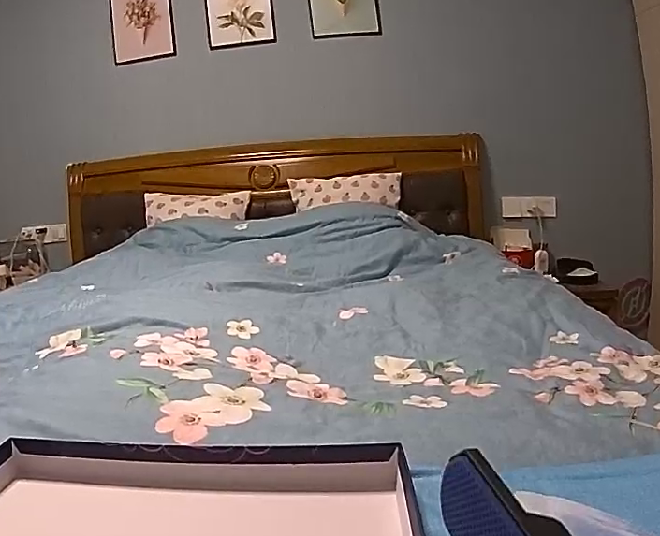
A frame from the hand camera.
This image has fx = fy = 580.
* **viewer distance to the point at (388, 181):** 2.20 m
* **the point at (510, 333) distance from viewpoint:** 1.06 m
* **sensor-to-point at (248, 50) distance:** 2.34 m
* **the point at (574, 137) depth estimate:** 2.33 m
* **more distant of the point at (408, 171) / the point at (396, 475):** the point at (408, 171)
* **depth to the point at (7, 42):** 2.37 m
